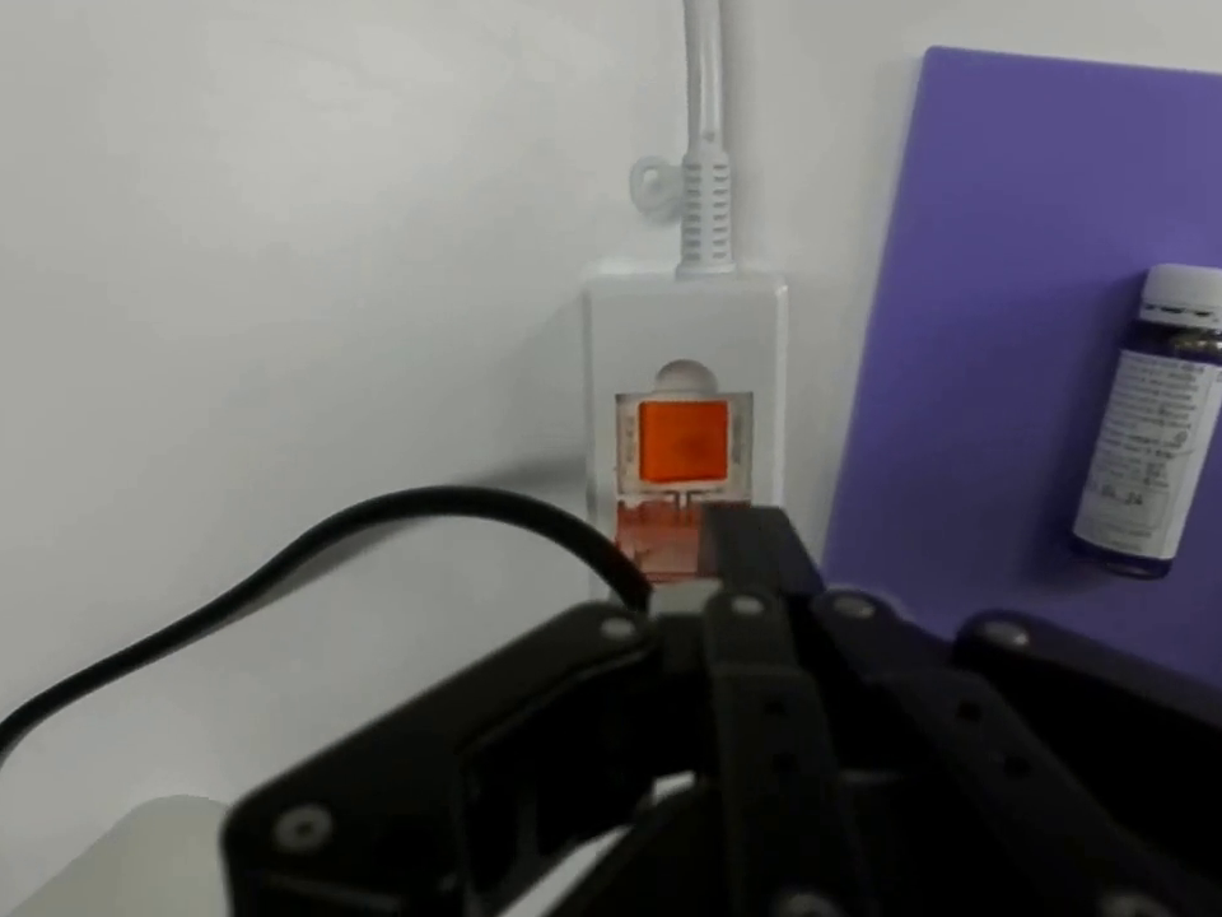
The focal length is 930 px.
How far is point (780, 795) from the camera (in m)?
0.08
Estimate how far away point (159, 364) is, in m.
0.28
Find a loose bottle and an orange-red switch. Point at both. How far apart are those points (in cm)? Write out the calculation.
Loose bottle: at (1161, 420), depth: about 22.9 cm
Orange-red switch: at (685, 442), depth: about 22.8 cm
Offset in the image plane: about 11.7 cm
Depth offset = 22.9 - 22.8 = 0.1 cm
Distance = sqrt(offset in the image plane^2 + depth offset^2) = sqrt(11.7^2 + 0.1^2) = 11.7 cm
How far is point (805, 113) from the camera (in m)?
0.24
